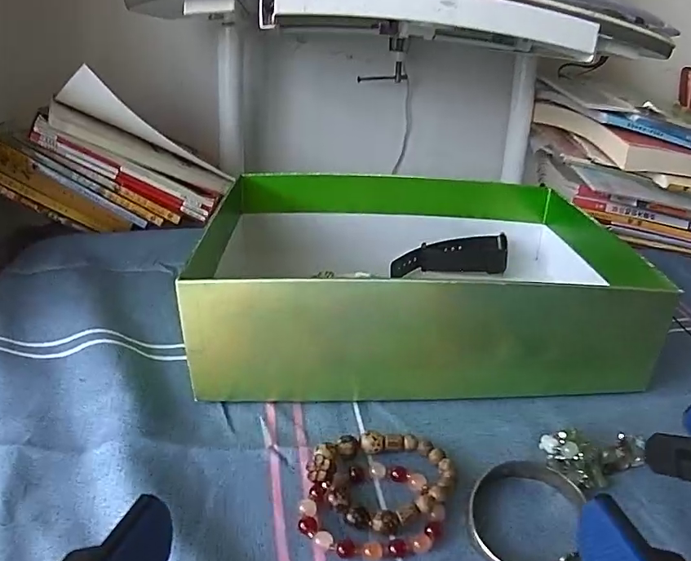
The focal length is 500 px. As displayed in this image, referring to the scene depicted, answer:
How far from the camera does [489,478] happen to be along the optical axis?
0.208 metres

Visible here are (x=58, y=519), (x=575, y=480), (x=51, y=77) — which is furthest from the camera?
(x=51, y=77)

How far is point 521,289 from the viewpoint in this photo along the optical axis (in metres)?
0.234

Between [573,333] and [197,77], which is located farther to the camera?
[197,77]

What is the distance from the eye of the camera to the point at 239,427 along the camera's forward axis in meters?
0.243

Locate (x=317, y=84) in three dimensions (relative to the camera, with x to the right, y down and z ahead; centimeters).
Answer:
(-3.6, -24.8, 59.8)

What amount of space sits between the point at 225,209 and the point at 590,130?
0.369 m

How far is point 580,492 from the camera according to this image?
0.195 m

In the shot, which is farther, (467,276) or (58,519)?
(467,276)

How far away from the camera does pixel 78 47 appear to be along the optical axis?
522 millimetres

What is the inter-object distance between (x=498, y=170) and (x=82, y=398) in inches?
23.40

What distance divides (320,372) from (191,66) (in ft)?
1.559

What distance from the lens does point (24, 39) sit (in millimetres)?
495

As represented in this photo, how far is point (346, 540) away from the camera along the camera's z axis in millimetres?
181

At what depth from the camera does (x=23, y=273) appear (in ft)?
1.315

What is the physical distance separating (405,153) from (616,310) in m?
0.456

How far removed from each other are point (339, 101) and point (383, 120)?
2.41 inches

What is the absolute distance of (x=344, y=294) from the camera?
9.13 inches

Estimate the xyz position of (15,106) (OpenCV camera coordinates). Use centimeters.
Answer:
(-43.0, -24.4, 52.6)

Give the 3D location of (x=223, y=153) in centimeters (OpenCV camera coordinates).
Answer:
(-14.0, -14.8, 55.3)

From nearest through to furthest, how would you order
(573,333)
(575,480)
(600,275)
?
1. (575,480)
2. (573,333)
3. (600,275)

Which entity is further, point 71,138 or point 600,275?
point 71,138

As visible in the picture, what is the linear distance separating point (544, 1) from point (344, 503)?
0.368 metres
